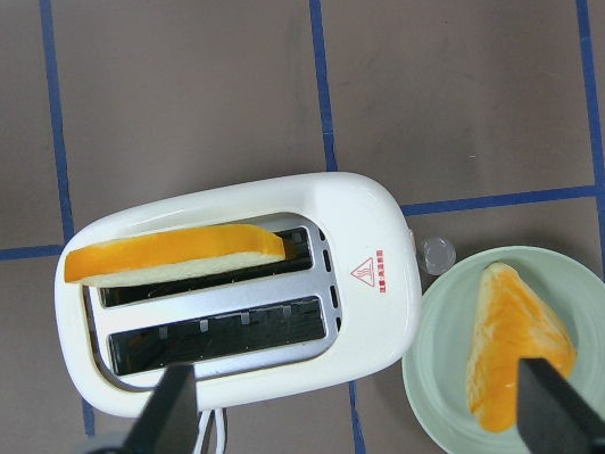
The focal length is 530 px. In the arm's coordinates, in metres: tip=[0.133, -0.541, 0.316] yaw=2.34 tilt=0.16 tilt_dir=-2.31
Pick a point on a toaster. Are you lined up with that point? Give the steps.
Toaster: at (320, 318)
Spot straight below the gripper: (338, 291)
Error right in the picture ≈ -0.012 m
Error up in the picture ≈ -0.021 m
Picture right, in the arm's axes = (cos(yaw), sin(yaw)) = (cos(2.34), sin(2.34)) = (-0.696, 0.718)
Picture up, in the arm's axes = (-sin(yaw), cos(yaw)) = (-0.718, -0.696)
Move = error right * picture right + error up * picture up = -0.012 * (-0.696, 0.718) + (-0.021) * (-0.718, -0.696) = (0.023, 0.006) m
Target = tip + move = (0.133, -0.541) + (0.023, 0.006) = (0.156, -0.535) m
Distance to move = sqrt(0.023^2 + 0.006^2) = 0.024 m
Lined up (within 0.02 m)? 0.024 >= 0.02, so no
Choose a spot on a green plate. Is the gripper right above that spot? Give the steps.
Green plate: at (433, 363)
Spot straight below the gripper: (338, 291)
Error right in the picture ≈ 0.088 m
Error up in the picture ≈ -0.092 m
Picture right, in the arm's axes = (cos(yaw), sin(yaw)) = (cos(2.34), sin(2.34)) = (-0.696, 0.718)
Picture up, in the arm's axes = (-sin(yaw), cos(yaw)) = (-0.718, -0.696)
Move = error right * picture right + error up * picture up = 0.088 * (-0.696, 0.718) + (-0.092) * (-0.718, -0.696) = (0.005, 0.127) m
Target = tip + move = (0.133, -0.541) + (0.005, 0.127) = (0.138, -0.414) m
Distance to move = sqrt(0.005^2 + 0.127^2) = 0.127 m
Lined up (within 0.02 m)? 0.127 >= 0.02, so no
